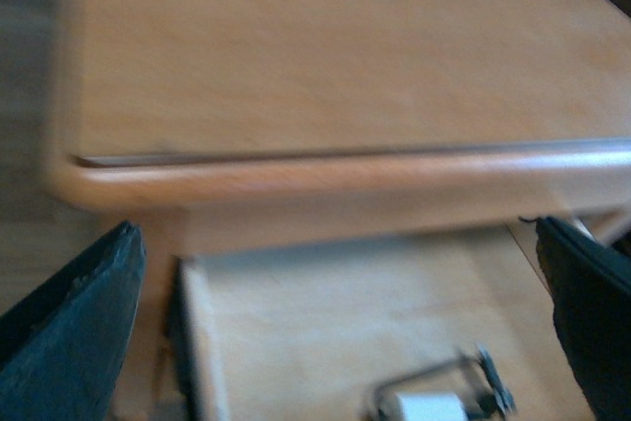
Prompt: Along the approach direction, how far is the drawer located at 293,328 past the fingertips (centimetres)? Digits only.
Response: 17.1

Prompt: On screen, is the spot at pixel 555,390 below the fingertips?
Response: yes

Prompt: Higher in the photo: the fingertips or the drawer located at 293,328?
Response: the fingertips

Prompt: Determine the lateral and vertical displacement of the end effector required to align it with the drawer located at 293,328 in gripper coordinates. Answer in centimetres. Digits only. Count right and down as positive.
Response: -0.5, 24.0

